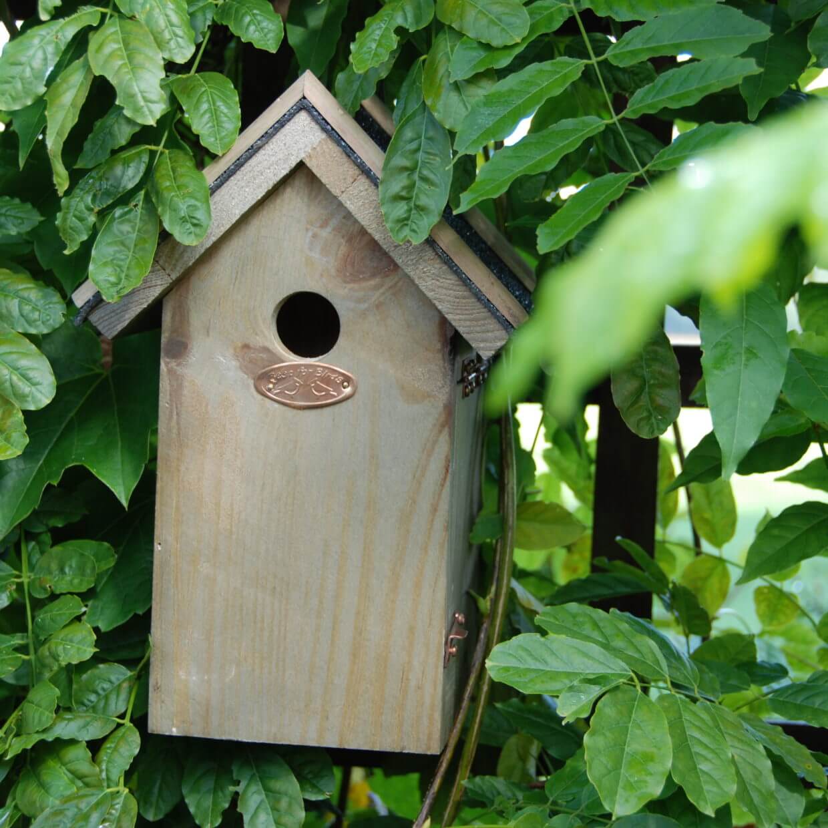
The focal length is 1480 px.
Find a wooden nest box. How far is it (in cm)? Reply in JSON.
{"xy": [318, 442], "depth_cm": 64.4}
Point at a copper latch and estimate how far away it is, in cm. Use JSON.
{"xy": [455, 638], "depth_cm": 66.8}
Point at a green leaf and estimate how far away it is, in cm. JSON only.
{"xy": [742, 368], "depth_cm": 53.6}
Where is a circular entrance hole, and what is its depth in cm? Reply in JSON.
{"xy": [307, 324], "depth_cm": 76.3}
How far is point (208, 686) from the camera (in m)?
0.667
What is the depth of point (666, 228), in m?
0.316
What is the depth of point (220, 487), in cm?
65.5
